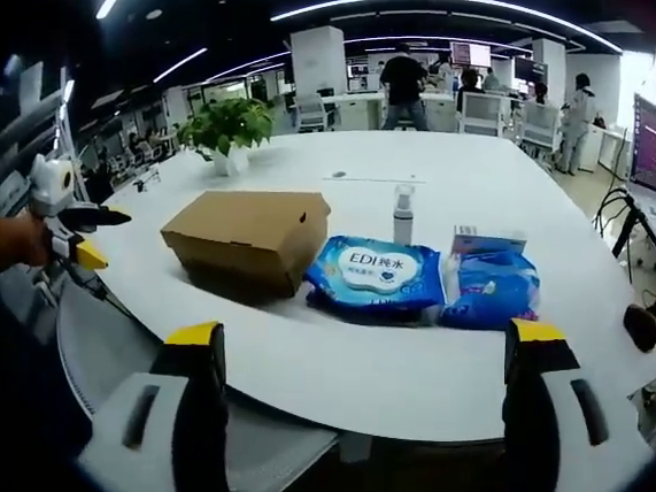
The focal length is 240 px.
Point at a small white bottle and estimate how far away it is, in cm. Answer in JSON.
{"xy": [402, 206], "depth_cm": 33.6}
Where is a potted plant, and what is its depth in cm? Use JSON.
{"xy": [226, 127], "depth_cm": 70.1}
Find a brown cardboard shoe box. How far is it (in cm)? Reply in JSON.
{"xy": [244, 246], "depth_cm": 29.5}
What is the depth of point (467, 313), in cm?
25.8
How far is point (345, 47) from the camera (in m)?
5.343
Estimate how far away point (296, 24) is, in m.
4.032
